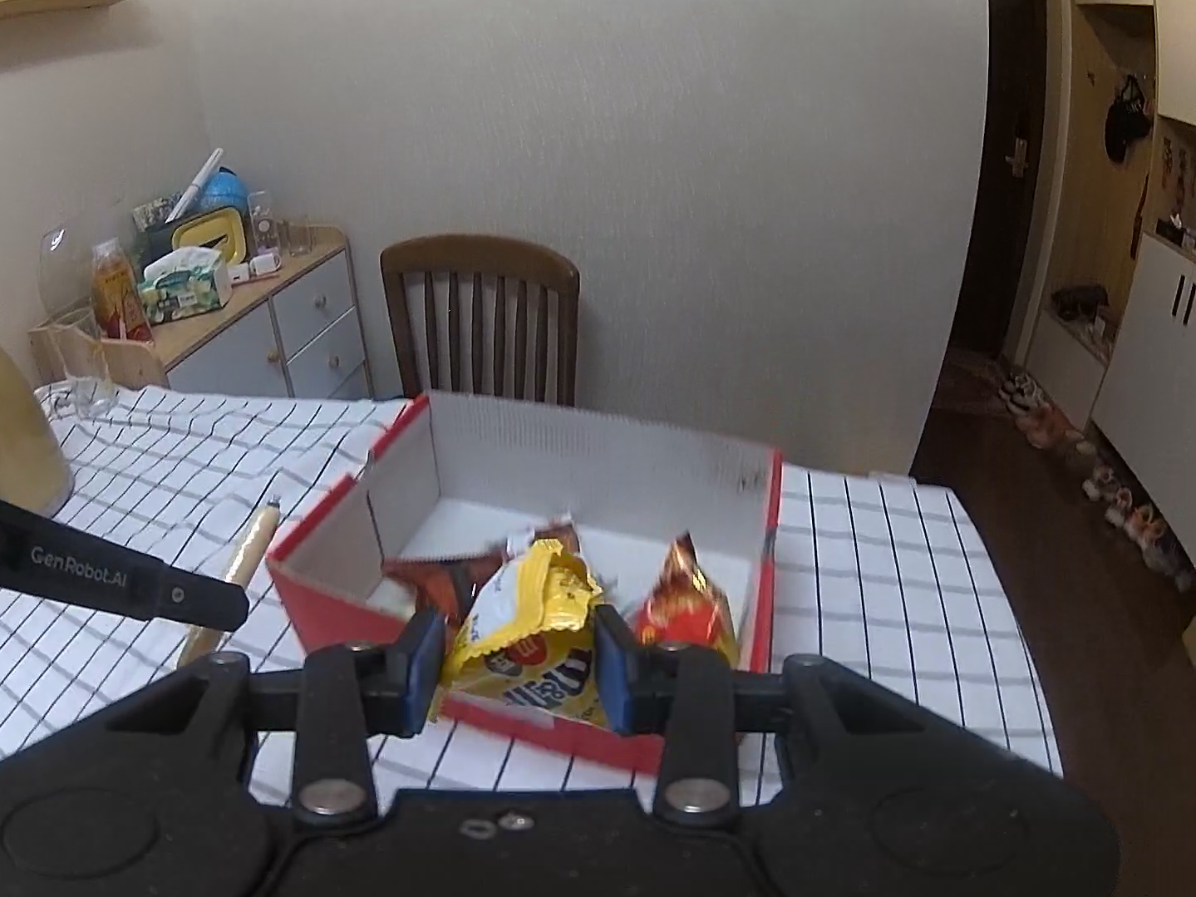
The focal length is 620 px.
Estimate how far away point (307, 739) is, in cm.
6.7
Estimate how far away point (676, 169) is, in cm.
98.4
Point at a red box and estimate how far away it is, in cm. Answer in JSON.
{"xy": [464, 472], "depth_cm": 51.2}
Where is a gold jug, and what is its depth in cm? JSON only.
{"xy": [2, 450], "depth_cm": 47.7}
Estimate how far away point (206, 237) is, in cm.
98.7
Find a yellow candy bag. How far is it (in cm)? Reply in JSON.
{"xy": [524, 644], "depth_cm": 12.1}
